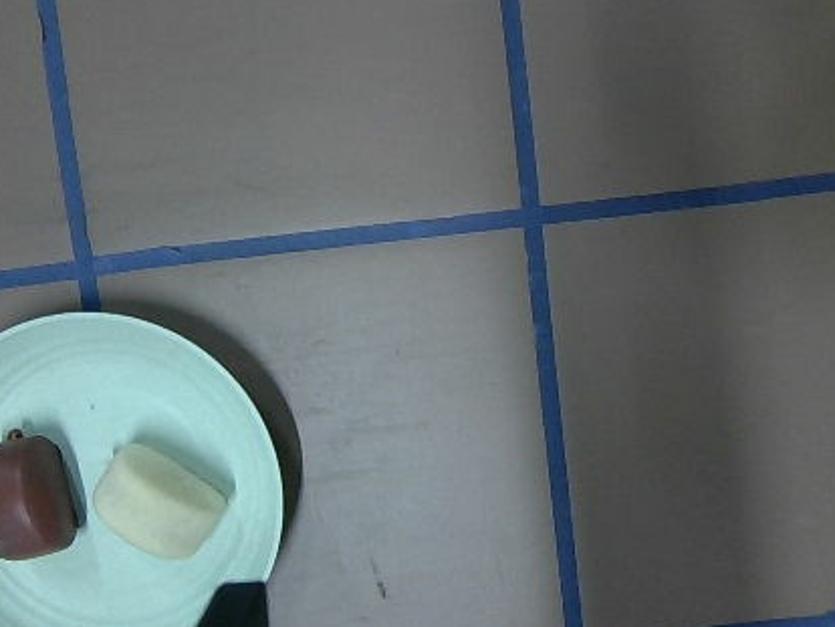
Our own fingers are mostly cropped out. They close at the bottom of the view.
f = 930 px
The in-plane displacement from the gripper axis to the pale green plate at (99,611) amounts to 22.0cm to the left and 17.0cm down.
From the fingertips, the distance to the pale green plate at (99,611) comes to 43.9cm.
